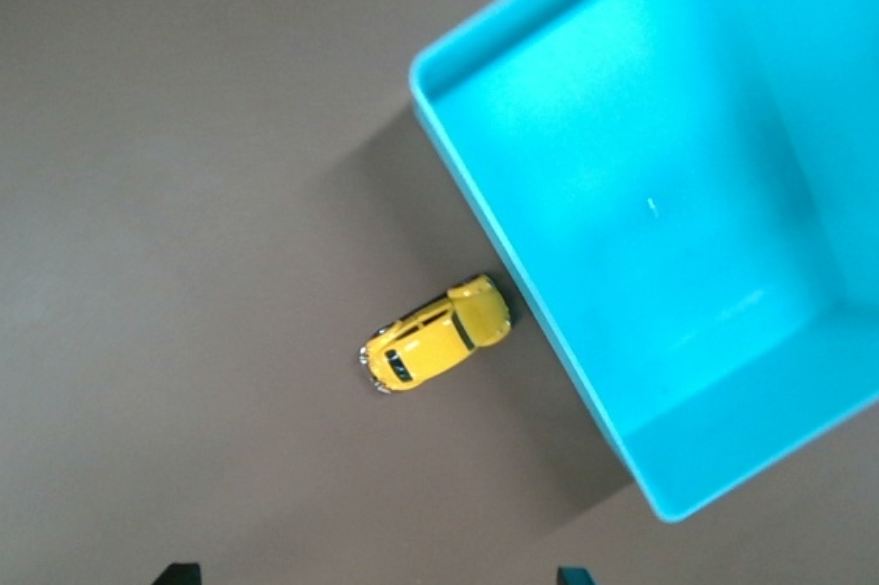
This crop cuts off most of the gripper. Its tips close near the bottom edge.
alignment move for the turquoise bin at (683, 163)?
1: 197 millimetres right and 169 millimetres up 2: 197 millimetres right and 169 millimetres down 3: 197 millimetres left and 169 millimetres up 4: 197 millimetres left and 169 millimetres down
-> 1
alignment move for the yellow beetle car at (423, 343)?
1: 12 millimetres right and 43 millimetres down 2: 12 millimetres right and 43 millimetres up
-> 2
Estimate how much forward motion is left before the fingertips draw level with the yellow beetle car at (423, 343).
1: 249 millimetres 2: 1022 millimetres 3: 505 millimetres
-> 1
